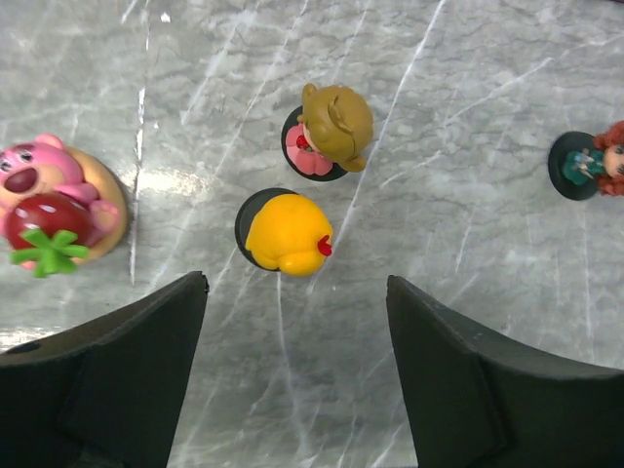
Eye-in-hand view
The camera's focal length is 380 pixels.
Prompt: Does the red-haired doll at <595, 166> appear on the right-hand side relative to the gripper? Yes or no?
Response: yes

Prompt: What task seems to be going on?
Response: Picking up a small figurine

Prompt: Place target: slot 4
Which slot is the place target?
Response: Slot 4

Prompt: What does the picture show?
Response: A dark two-fingered gripper is above a grey marbled surface with several small colourful figurines on it.

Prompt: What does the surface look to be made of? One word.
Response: Marble

